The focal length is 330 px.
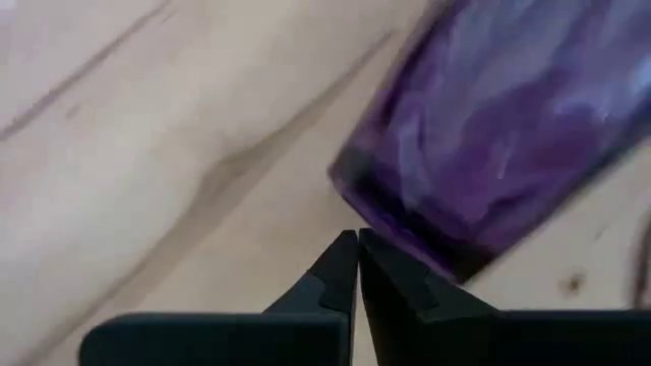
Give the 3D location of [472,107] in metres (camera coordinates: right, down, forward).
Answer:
(0.066, -0.036, 0.151)

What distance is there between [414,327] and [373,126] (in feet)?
0.351

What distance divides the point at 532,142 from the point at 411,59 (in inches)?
2.64

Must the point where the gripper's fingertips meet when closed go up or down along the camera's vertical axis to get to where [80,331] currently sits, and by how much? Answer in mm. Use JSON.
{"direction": "down", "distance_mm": 41}

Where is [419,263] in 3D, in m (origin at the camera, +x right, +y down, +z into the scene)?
(0.021, 0.018, 0.077)

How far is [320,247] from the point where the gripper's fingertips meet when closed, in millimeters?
38

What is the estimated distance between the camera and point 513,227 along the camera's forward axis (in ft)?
0.474

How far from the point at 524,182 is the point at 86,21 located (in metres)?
0.213

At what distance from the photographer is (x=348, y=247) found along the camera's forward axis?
0.087 meters

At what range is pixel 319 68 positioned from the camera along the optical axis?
0.156 metres

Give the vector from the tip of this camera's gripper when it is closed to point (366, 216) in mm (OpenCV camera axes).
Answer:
(7, -6, 35)

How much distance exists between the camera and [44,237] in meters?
0.138

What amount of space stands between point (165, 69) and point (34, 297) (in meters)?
0.111

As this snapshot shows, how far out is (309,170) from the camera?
14.8 cm

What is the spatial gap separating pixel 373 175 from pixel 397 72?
52mm

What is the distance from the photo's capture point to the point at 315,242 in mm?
144

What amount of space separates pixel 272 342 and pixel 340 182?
0.115 m

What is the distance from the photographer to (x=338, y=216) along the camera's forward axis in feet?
0.480

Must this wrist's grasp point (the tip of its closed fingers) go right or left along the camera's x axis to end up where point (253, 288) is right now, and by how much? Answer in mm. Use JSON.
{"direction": "left", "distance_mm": 42}

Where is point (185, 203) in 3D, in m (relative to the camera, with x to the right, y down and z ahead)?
(-0.062, 0.008, 0.143)

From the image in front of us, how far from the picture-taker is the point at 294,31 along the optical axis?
157mm

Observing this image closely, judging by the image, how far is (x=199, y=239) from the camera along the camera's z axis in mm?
141
